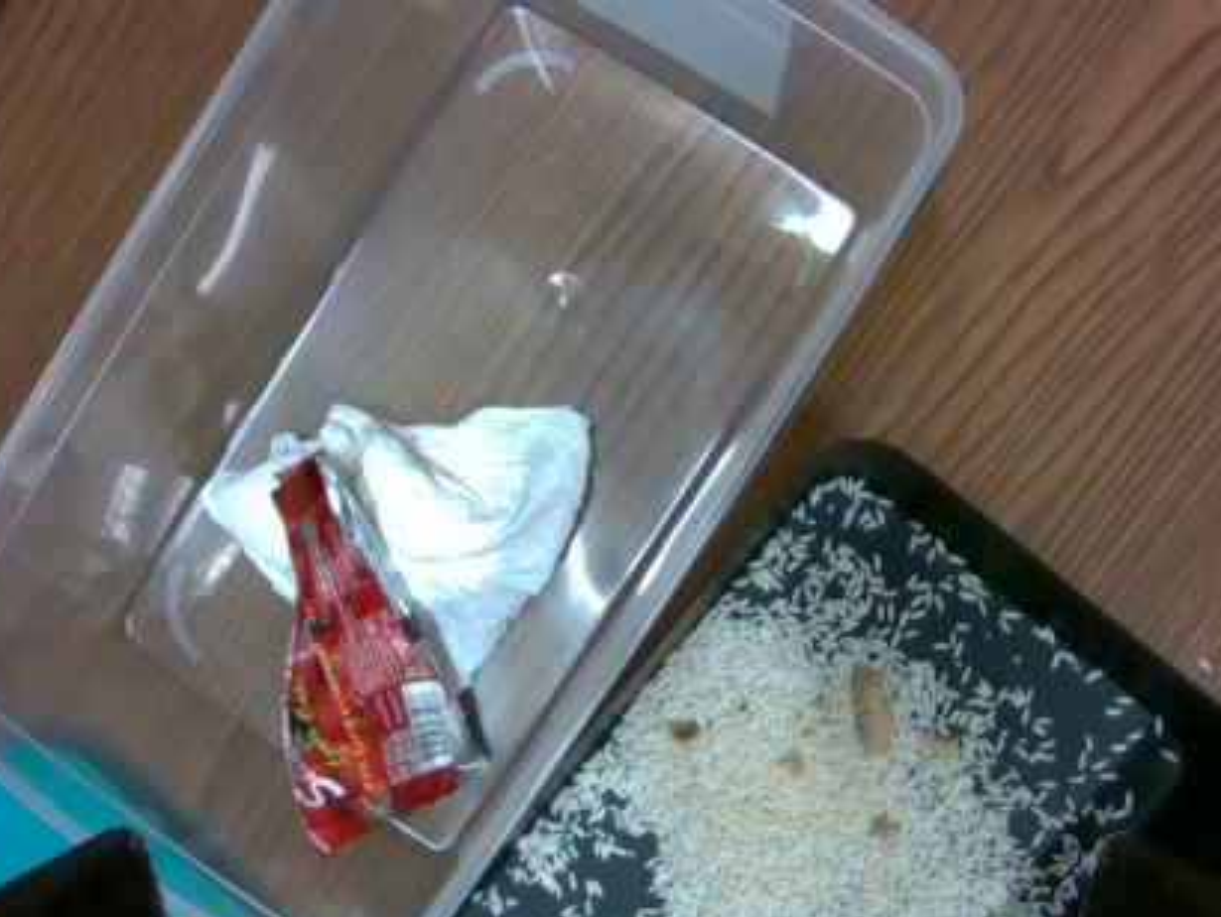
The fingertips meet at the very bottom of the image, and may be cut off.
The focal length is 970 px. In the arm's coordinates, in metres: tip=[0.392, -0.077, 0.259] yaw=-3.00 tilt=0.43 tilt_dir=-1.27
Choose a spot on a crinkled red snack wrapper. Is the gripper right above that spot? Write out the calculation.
Crinkled red snack wrapper: at (370, 713)
Where the gripper would land: (671, 623)
Gap right in the picture ~ -0.105 m
Gap up in the picture ~ -0.030 m
Picture right, in the arm's axes = (cos(yaw), sin(yaw)) = (cos(-3.00), sin(-3.00)) = (-0.990, -0.141)
Picture up, in the arm's axes = (-sin(yaw), cos(yaw)) = (0.141, -0.990)
Move = gap right * picture right + gap up * picture up = -0.105 * (-0.990, -0.141) + (-0.030) * (0.141, -0.990) = (0.100, 0.045) m
New position = tip + move = (0.392, -0.077) + (0.100, 0.045) = (0.492, -0.032) m
Length of the move = sqrt(0.100**2 + 0.045**2) = 0.110 m
Lined up (within 0.02 m)? 0.110 >= 0.02, so no
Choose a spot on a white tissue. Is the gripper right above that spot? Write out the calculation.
White tissue: at (469, 486)
Where the gripper would land: (671, 623)
Gap right in the picture ~ -0.073 m
Gap up in the picture ~ 0.050 m
Picture right, in the arm's axes = (cos(yaw), sin(yaw)) = (cos(-3.00), sin(-3.00)) = (-0.990, -0.141)
Picture up, in the arm's axes = (-sin(yaw), cos(yaw)) = (0.141, -0.990)
Move = gap right * picture right + gap up * picture up = -0.073 * (-0.990, -0.141) + 0.050 * (0.141, -0.990) = (0.079, -0.039) m
New position = tip + move = (0.392, -0.077) + (0.079, -0.039) = (0.471, -0.116) m
Length of the move = sqrt(0.079**2 + (-0.039)**2) = 0.088 m
Lined up (within 0.02 m)? 0.088 >= 0.02, so no
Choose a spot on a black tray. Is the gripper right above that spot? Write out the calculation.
Black tray: at (1204, 814)
Where the gripper would land: (671, 623)
Gap right in the picture ~ 0.181 m
Gap up in the picture ~ -0.061 m
Picture right, in the arm's axes = (cos(yaw), sin(yaw)) = (cos(-3.00), sin(-3.00)) = (-0.990, -0.141)
Picture up, in the arm's axes = (-sin(yaw), cos(yaw)) = (0.141, -0.990)
Move = gap right * picture right + gap up * picture up = 0.181 * (-0.990, -0.141) + (-0.061) * (0.141, -0.990) = (-0.188, 0.035) m
New position = tip + move = (0.392, -0.077) + (-0.188, 0.035) = (0.204, -0.042) m
Length of the move = sqrt((-0.188)**2 + 0.035**2) = 0.191 m
Lined up (within 0.02 m)? 0.191 >= 0.02, so no
